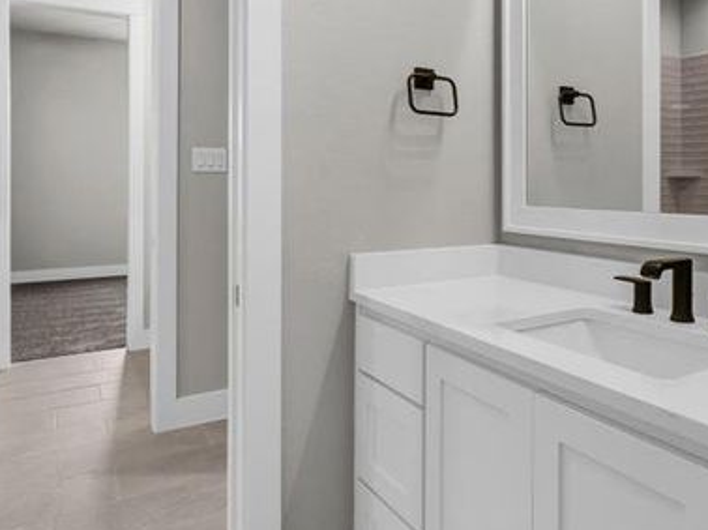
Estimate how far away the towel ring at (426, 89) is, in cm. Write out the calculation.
Edges: (405, 92), (458, 92)
Physical size ≈ 14.6 cm
Apparent size = 458 - 405 = 53 px
Focal length ≈ 640 px
Depth = focal length · physical size / apparent size = 640 · 14.6 / 53 = 176.3 cm
